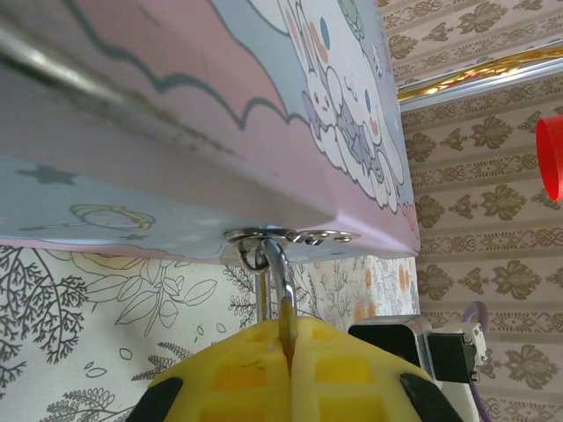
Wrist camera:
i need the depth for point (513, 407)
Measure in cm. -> Close to 55.9 centimeters.
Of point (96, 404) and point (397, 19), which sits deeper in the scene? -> Point (397, 19) is the more distant one.
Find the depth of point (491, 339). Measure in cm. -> 59.4 centimeters.
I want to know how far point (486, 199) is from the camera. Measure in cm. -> Close to 64.6 centimeters.
